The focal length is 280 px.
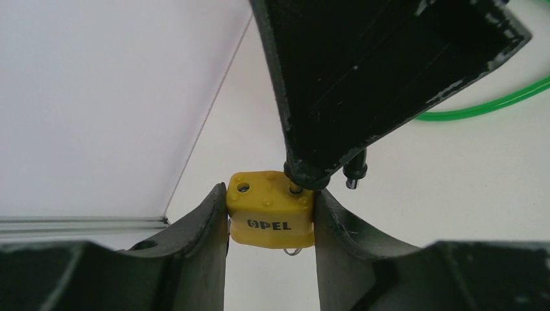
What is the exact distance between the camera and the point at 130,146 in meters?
0.65

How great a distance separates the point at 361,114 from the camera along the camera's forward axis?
9.1 centimetres

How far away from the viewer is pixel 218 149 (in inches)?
26.09

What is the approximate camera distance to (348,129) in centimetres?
9.6

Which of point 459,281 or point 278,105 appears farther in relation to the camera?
point 278,105

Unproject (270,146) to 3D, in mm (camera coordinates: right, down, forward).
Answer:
(-11, -20, 550)

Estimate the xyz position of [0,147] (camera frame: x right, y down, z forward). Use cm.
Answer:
(-50.6, -1.7, 50.9)

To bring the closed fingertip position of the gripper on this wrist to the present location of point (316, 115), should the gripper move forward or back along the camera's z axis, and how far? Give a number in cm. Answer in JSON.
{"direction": "back", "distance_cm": 5.6}

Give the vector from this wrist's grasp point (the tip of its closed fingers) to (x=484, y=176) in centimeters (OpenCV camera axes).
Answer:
(23.9, 0.5, 16.5)

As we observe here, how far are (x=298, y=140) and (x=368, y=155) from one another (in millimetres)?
336

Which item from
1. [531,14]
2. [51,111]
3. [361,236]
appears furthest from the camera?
[51,111]

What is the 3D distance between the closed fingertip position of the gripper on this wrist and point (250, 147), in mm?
446

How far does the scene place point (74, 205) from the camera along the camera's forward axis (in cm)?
63.7

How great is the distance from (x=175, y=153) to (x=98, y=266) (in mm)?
734

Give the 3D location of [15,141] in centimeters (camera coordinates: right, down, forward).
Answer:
(-48.8, -2.8, 51.8)

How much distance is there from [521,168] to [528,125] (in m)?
0.05

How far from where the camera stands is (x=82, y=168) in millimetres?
609

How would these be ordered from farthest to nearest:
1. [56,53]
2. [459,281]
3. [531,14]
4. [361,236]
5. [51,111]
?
[51,111] → [56,53] → [531,14] → [361,236] → [459,281]

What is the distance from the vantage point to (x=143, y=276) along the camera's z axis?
1.94 inches

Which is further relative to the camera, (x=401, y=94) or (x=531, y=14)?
(x=531, y=14)

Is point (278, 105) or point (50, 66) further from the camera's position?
point (50, 66)

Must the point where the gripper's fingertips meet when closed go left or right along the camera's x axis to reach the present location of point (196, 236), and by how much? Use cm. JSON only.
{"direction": "left", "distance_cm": 2.2}

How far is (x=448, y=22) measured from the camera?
0.218 ft

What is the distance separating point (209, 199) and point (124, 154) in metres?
0.63

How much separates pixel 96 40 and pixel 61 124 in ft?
0.59

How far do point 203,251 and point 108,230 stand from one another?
745 millimetres

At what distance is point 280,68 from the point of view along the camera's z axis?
0.271ft
